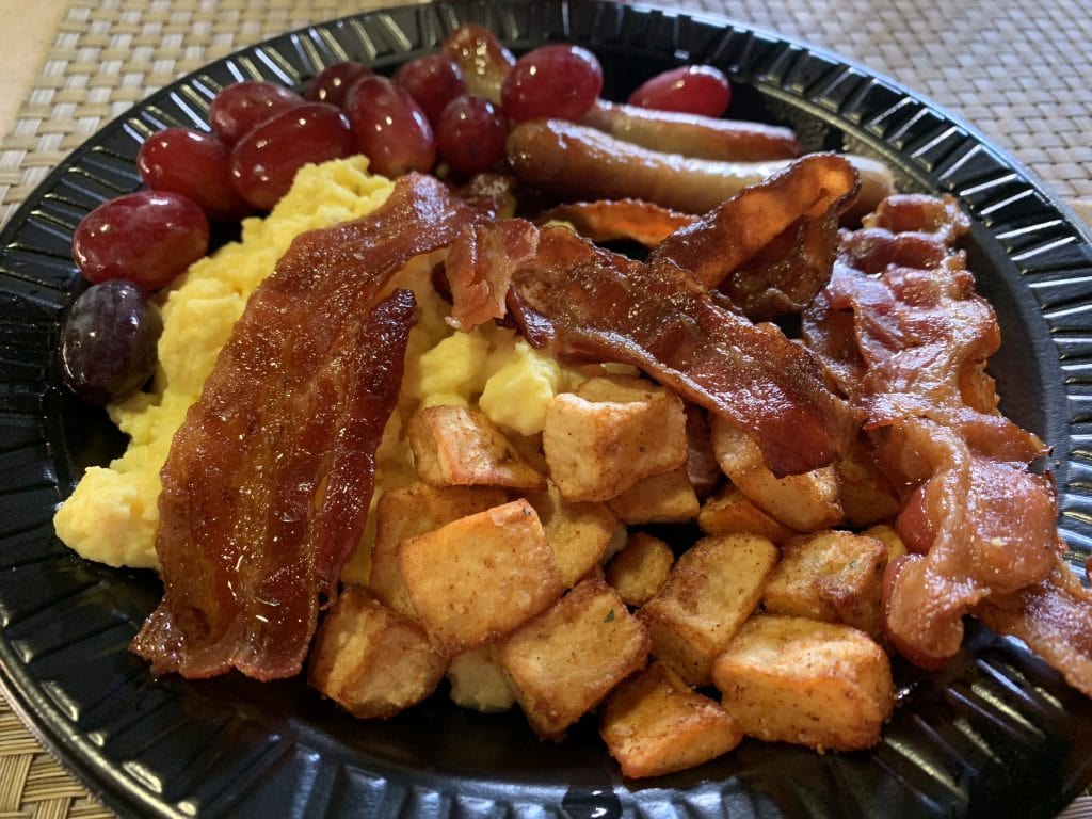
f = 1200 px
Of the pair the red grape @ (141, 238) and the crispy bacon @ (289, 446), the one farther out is the red grape.
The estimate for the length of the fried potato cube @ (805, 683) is 28 mm.
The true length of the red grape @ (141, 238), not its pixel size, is 27 mm.
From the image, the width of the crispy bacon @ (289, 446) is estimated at 32 mm.
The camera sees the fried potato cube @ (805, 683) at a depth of 179 mm.
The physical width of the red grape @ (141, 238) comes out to 19 mm.
